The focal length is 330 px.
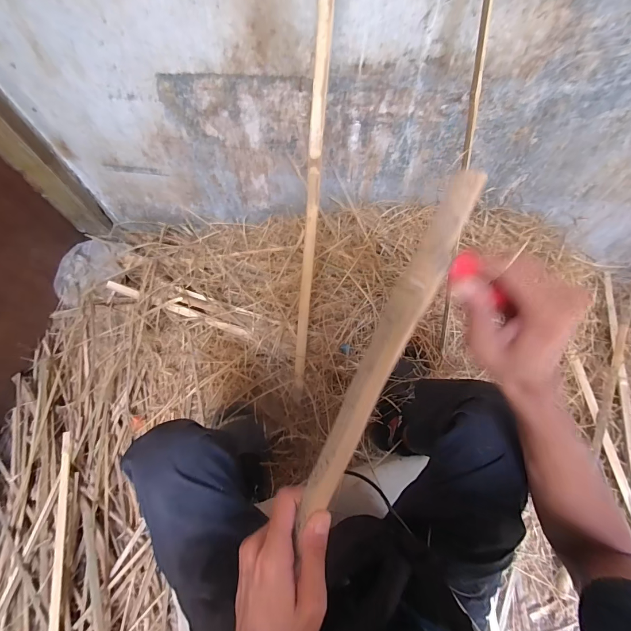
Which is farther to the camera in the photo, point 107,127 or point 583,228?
point 583,228

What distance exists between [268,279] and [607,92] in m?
0.836

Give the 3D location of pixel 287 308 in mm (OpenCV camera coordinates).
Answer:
(-77, -18, 900)

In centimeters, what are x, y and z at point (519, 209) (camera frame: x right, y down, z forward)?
(54.5, -28.4, 88.8)

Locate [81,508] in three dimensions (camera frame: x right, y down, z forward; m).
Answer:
(-0.564, 0.467, 0.801)

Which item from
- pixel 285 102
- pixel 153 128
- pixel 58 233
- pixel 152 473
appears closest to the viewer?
pixel 152 473

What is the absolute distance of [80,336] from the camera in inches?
40.23

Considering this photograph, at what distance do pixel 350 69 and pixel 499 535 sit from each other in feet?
2.634

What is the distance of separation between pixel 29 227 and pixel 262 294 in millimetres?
677

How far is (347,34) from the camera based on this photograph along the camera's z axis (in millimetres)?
586

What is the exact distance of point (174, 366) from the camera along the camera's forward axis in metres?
0.987

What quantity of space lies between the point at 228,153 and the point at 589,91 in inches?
30.21

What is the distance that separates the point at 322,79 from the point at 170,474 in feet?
2.090

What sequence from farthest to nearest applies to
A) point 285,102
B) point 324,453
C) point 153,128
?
point 153,128 → point 285,102 → point 324,453

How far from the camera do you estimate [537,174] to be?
79.7cm

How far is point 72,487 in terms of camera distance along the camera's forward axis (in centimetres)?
81.2

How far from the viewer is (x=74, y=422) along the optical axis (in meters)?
0.903

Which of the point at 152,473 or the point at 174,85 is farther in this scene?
the point at 174,85

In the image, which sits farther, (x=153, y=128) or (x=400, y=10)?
(x=153, y=128)

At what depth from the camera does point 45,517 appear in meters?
0.777

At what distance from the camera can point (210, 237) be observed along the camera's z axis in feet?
3.540

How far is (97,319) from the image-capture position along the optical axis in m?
1.040

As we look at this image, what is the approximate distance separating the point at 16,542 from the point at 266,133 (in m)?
1.108
